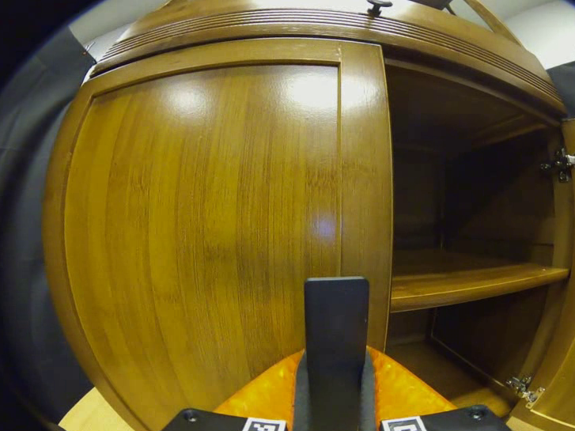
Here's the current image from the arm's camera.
How far does the camera sit from pixel x=340, y=366? (Unit: metres) Reply in plain English. -> Roughly 0.097 m.
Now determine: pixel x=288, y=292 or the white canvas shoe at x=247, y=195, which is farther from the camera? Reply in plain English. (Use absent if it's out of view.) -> absent
I'd like the distance from the camera to pixel x=228, y=320. (Unit: metres) Reply in plain English. -> Around 0.142 m.
I'd like the distance from the camera to the shelf at x=467, y=281. (Unit: metres) Reply in plain English. (Use absent if it's out of view.) -> Maybe 0.184 m.
